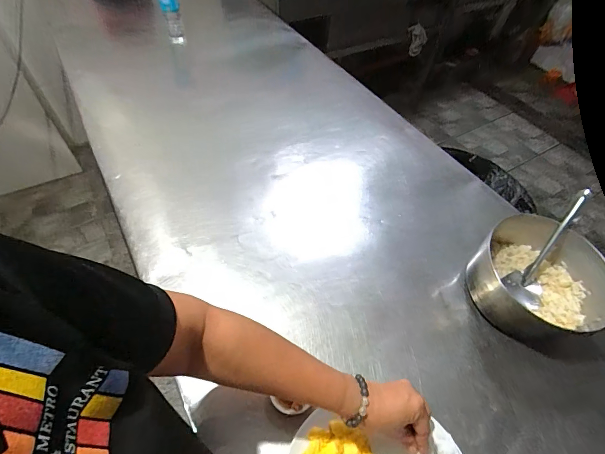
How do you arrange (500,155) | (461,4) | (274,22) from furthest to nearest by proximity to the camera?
(500,155)
(461,4)
(274,22)

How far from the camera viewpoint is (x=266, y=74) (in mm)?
1130

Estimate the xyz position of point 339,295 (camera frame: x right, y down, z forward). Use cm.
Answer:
(6.8, 12.8, 62.4)

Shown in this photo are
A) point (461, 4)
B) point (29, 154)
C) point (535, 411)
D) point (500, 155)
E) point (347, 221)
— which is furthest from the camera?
point (500, 155)

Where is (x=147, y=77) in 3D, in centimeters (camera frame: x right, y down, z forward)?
(-58.2, -56.0, 124.7)

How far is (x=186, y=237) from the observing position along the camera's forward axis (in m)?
0.66

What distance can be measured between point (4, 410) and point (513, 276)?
726 mm

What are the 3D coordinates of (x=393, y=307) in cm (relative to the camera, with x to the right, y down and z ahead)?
(17.0, 15.1, 62.3)

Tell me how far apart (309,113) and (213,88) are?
16.03 inches

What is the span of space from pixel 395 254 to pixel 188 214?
1.456ft

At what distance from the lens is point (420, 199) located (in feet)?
2.59

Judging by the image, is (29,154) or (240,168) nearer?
(240,168)

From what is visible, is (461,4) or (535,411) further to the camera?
(461,4)

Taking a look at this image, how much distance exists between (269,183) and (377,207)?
0.26 m

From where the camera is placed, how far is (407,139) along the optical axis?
910 mm

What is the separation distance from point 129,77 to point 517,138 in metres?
2.37

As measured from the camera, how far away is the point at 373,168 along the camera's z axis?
83.7 cm

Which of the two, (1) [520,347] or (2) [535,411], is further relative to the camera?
(1) [520,347]

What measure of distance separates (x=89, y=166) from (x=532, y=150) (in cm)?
272.1

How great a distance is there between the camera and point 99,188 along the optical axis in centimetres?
177.8

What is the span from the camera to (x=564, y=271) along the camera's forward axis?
63.8 centimetres

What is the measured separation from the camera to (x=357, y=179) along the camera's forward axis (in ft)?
2.65

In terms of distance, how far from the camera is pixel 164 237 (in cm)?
66.8
